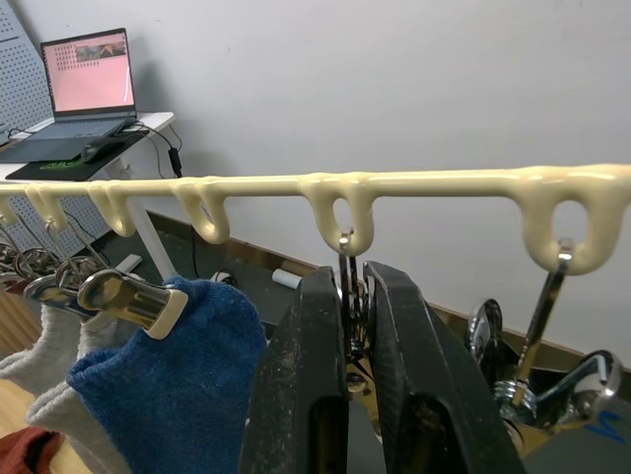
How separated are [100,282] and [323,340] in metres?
0.09

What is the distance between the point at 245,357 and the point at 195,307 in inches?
1.26

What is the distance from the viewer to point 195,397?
161 millimetres

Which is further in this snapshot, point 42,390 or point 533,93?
point 533,93

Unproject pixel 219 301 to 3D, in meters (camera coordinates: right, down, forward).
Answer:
(-0.041, 0.028, 0.161)

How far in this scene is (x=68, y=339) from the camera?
189mm

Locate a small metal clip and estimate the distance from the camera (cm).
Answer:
[352, 296], 8.9 cm

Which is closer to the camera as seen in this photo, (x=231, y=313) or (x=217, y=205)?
(x=217, y=205)

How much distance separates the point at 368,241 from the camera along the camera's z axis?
0.247ft

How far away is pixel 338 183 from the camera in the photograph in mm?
73

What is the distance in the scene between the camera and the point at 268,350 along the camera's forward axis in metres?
0.07

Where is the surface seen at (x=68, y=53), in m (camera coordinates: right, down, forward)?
(-0.731, -0.532, 1.122)

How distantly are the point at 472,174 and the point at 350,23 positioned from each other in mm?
803

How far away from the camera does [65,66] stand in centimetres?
113.5

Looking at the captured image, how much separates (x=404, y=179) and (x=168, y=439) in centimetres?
16.4

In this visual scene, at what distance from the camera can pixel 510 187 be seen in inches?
2.49

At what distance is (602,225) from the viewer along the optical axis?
6.4cm

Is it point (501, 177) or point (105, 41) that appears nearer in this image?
point (501, 177)
